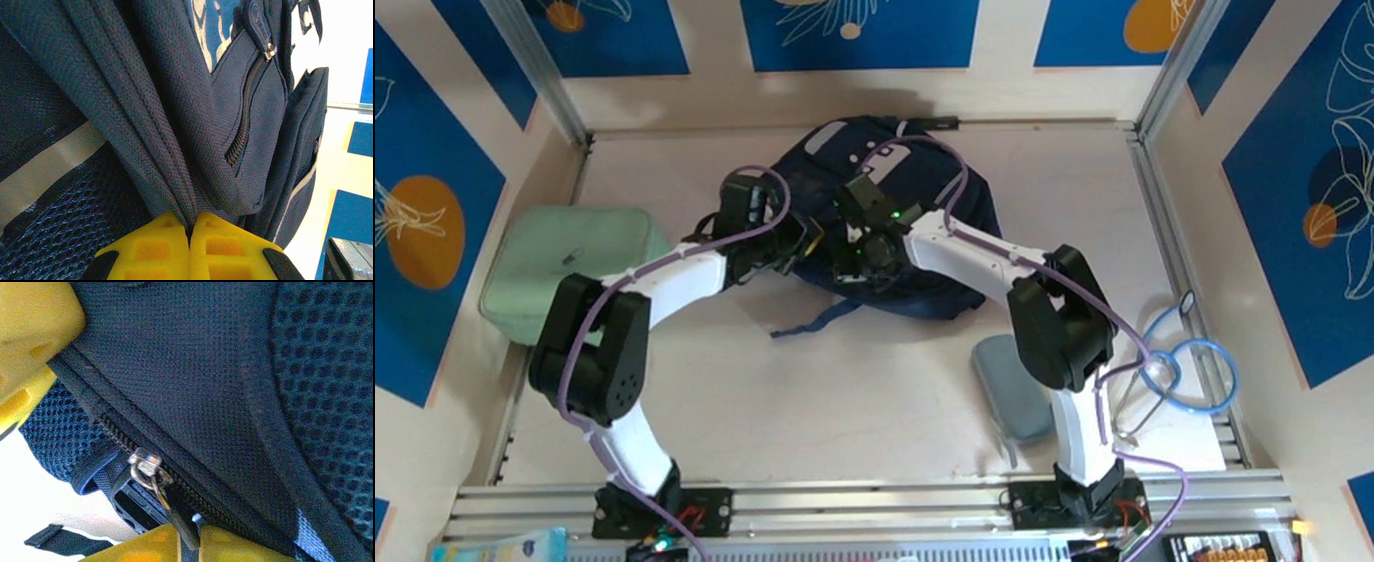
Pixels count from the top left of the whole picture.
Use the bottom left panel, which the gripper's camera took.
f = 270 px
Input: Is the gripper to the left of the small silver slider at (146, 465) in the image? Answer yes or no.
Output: No.
